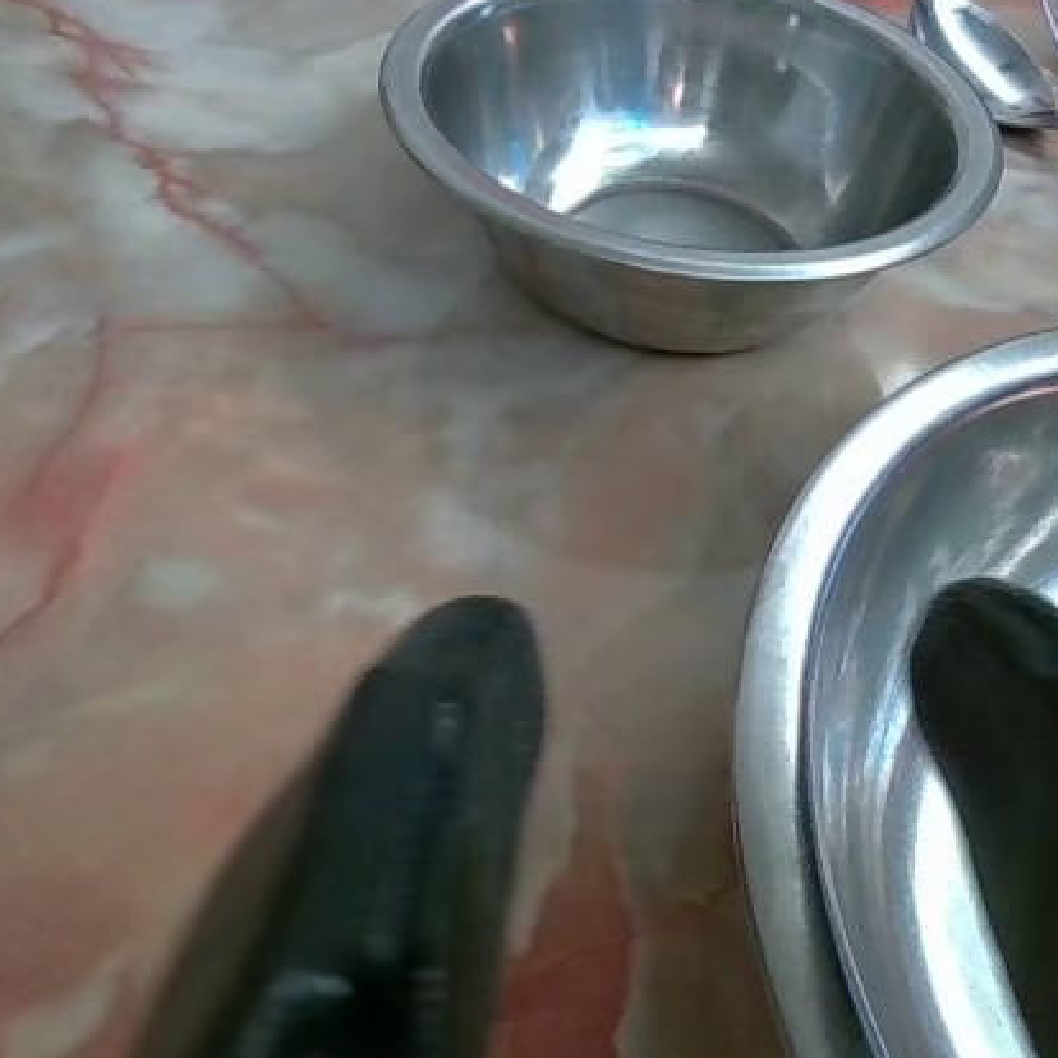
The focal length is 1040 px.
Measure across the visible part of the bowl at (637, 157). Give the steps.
Real size ≈ 11.6 cm
Opposite edges: (412, 157), (1000, 157)
Size in the image = 1000 − 412 = 588 px
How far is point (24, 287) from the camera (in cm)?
21.2
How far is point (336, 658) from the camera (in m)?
0.16
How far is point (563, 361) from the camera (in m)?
0.21
